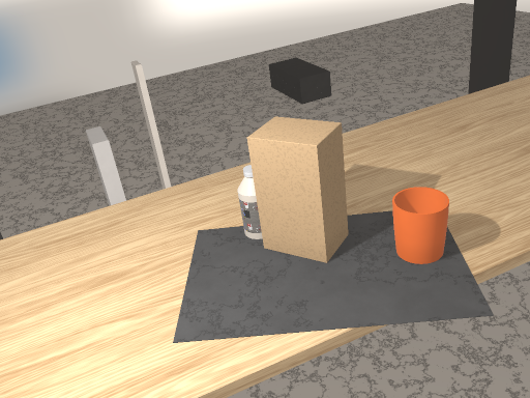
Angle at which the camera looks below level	29°
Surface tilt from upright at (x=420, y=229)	2°
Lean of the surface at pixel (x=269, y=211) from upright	0°
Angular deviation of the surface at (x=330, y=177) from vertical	0°
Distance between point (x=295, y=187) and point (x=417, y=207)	0.244 m
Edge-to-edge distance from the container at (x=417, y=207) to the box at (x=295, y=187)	0.097 m
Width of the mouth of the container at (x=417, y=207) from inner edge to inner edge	0.090 m
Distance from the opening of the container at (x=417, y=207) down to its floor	0.105 m
